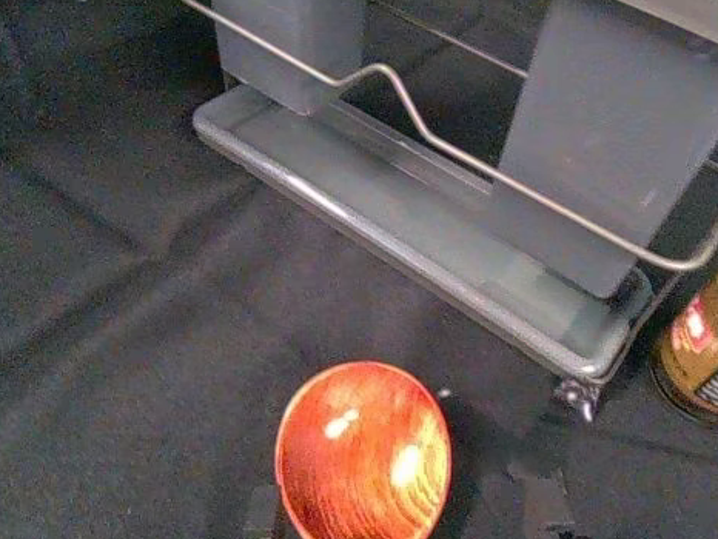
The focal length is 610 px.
Can you tell me which is farther away, the wooden spoon at pixel (361,470) or pixel (17,336)? -> Pixel (17,336)
Can you tell me which is farther away, pixel (36,316) or pixel (717,214)? -> Pixel (717,214)
Can you tell me which is farther away, pixel (148,490) or pixel (640,381)? -> Pixel (640,381)
Range to pixel (51,261)? -> 0.275 m
